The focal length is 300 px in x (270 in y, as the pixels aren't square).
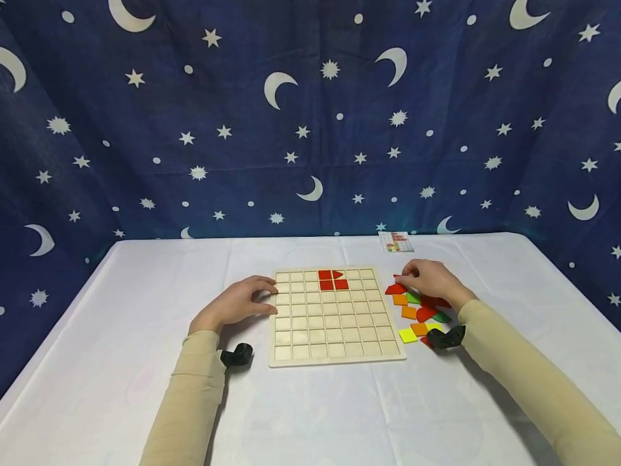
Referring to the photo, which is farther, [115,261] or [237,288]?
[115,261]

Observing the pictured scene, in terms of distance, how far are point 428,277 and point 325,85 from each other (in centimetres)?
43.1

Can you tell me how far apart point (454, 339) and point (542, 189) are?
0.487 metres

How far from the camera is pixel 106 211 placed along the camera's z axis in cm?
67.6

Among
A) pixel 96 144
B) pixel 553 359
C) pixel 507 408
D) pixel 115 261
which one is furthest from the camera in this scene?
pixel 115 261

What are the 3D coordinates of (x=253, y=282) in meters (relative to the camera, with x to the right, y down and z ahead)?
(-0.103, 0.099, 0.540)

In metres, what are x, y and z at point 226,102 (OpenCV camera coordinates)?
(-0.153, -0.262, 0.547)

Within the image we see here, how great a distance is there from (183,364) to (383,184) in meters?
0.554

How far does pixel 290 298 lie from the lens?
589mm

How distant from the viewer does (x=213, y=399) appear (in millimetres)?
395

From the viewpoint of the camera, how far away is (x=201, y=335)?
0.431 metres

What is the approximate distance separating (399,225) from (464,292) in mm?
302

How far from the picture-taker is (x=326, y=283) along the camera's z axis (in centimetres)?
61.8

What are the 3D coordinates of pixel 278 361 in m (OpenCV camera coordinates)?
(-0.051, 0.230, 0.485)

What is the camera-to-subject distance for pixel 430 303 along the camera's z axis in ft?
1.916

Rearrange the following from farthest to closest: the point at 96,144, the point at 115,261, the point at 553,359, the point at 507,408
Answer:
the point at 115,261 > the point at 96,144 > the point at 553,359 > the point at 507,408

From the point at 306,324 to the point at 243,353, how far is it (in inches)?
5.01

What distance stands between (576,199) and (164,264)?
0.893m

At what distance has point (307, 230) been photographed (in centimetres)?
74.5

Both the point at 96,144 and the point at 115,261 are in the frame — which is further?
the point at 115,261

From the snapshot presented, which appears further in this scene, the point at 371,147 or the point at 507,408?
the point at 371,147

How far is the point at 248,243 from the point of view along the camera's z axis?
28.38 inches

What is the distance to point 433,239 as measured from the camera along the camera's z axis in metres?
0.742
